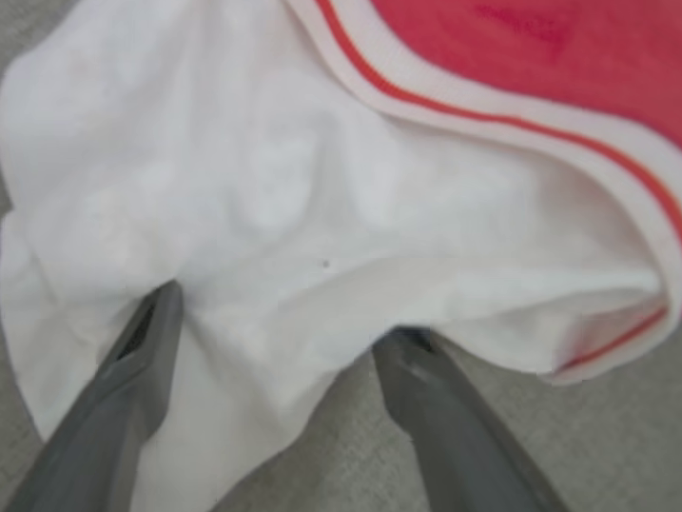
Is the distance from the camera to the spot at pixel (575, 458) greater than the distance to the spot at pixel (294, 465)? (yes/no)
yes
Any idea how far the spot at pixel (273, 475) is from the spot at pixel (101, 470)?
I get 52 mm.
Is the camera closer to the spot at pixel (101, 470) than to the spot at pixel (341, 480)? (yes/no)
yes
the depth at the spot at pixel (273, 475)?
Close to 107 mm.
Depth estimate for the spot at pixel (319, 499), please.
Around 109 mm.
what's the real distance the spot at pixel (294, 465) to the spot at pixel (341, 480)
The distance is about 11 mm.
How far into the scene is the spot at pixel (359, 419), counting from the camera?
112 mm, roughly.
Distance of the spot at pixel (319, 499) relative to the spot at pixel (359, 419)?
Roughly 20 mm.
